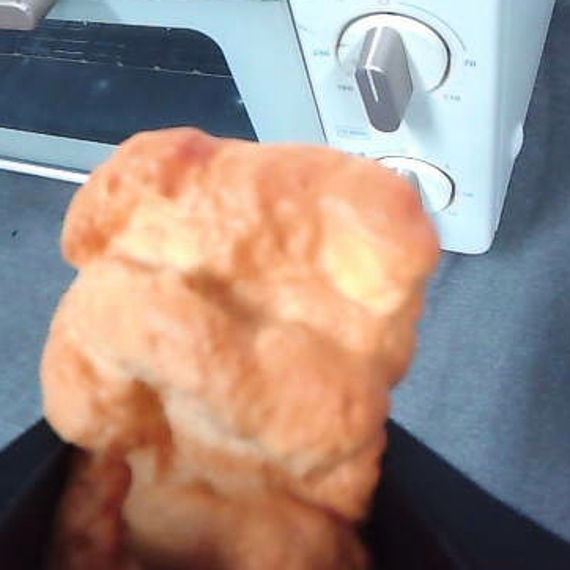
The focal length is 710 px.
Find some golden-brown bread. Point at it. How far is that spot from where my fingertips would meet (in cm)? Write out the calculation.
Where the fingertips would meet: at (216, 410), depth ~ 12.3 cm
Golden-brown bread: at (240, 337), depth ~ 8.1 cm
Forward = object depth - fingertip depth = 8.1 - 12.3 = -4.2 cm
Right of the fingertips ~ 0.2 cm
Down from the fingertips ~ -1.8 cm
Straight-line distance = sqrt(forward**2 + right**2 + down**2) = sqrt((-4.2)**2 + 0.2**2 + (-1.8)**2) = 4.6 cm
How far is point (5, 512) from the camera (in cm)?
8.2
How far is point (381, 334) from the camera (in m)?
0.084
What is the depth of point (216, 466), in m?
0.081
